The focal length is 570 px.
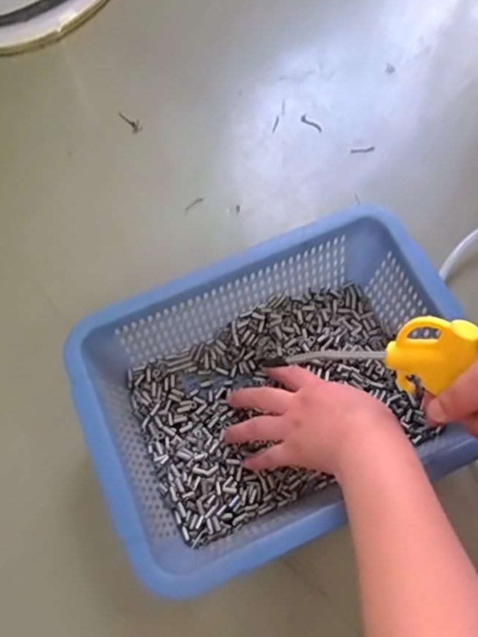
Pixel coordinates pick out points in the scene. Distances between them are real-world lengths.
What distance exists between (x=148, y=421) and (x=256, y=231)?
0.238m

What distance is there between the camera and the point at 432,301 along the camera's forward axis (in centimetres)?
46.0

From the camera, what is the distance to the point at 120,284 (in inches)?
23.98

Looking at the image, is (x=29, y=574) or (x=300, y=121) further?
(x=300, y=121)

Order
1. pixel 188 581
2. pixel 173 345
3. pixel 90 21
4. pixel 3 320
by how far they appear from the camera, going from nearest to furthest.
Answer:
pixel 188 581 → pixel 173 345 → pixel 3 320 → pixel 90 21

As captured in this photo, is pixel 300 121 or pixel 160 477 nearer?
pixel 160 477

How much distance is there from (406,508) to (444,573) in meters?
0.041

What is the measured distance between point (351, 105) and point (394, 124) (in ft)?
0.193

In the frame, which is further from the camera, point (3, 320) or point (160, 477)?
point (3, 320)

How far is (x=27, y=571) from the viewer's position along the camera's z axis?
48.6 centimetres

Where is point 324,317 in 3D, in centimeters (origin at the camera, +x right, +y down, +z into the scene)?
(8.0, -0.1, 53.7)

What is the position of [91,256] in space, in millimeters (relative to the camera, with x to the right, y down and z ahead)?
(-159, -67, 620)

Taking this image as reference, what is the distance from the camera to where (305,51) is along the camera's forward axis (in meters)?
0.725

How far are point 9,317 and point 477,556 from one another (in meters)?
0.491

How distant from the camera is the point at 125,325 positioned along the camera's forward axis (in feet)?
1.594

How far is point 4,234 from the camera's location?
2.053 feet

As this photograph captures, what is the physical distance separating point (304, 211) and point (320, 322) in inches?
6.11

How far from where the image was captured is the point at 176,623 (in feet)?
1.517

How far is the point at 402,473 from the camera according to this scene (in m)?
0.345

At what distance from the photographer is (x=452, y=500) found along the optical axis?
489 millimetres

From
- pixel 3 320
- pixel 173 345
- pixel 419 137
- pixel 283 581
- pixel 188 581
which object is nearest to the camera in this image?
pixel 188 581

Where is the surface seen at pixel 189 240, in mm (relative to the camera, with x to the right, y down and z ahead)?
(-54, -84, 620)

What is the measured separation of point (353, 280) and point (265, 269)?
0.342 feet
